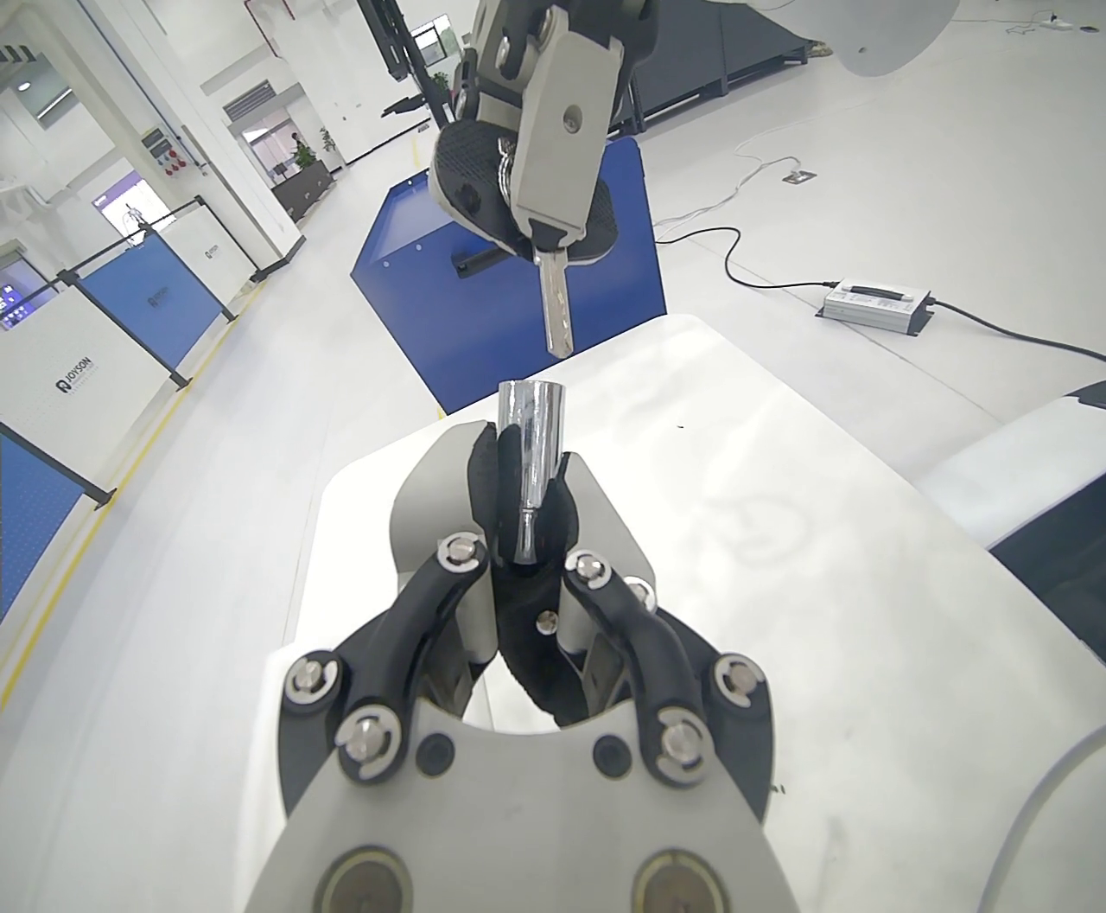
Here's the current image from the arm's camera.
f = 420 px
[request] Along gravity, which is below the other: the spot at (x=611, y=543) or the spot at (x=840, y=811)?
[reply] The spot at (x=840, y=811)
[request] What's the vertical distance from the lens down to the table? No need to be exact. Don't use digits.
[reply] Thirty-three centimetres
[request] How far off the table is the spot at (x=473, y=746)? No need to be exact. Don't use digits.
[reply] Twenty-seven centimetres
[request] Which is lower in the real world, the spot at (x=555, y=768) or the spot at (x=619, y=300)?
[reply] The spot at (x=619, y=300)
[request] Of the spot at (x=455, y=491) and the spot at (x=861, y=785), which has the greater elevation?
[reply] The spot at (x=455, y=491)
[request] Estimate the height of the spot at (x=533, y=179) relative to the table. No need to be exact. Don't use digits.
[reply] Thirty-one centimetres
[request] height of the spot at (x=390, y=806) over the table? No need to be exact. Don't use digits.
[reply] Twenty-seven centimetres
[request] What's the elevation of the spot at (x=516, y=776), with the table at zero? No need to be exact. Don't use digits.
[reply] Twenty-seven centimetres
